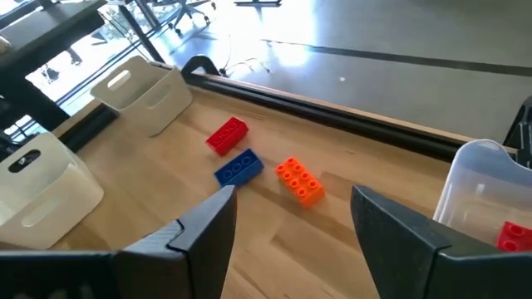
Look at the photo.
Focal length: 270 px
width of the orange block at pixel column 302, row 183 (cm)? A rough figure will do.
About 3 centimeters.
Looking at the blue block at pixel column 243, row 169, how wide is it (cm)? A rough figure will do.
About 4 centimeters.
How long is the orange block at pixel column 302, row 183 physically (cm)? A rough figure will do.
About 7 centimeters.
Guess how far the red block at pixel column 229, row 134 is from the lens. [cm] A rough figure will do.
About 43 centimeters.
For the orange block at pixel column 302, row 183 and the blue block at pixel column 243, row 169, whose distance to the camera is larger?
The blue block.
